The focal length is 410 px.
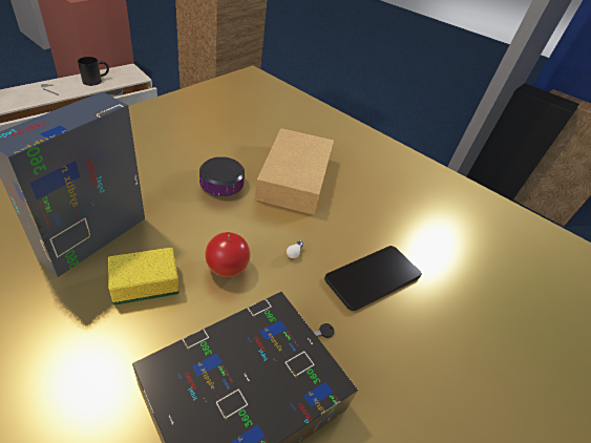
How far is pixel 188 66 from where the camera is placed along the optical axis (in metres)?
1.76

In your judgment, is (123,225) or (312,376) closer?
(312,376)

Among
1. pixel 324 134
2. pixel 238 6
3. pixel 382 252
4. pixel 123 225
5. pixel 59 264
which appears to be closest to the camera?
pixel 59 264

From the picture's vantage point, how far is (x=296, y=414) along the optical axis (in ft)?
1.40

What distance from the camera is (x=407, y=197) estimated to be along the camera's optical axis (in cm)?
82.4

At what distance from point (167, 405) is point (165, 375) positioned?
0.03 m

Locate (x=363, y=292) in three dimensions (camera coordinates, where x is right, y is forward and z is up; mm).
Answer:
(101, 627, -107)

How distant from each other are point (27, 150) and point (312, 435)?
462 mm

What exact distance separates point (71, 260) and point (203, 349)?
0.27 meters

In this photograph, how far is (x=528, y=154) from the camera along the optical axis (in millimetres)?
2128

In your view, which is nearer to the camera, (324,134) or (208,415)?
(208,415)

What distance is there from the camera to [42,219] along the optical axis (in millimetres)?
493

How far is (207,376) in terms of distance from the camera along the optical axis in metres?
0.44

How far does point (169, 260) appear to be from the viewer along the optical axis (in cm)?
57.1

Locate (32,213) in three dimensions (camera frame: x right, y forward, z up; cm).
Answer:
(-32.9, 47.5, 1.0)

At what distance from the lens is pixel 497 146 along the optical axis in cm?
220.6

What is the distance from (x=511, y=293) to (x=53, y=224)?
0.69 m
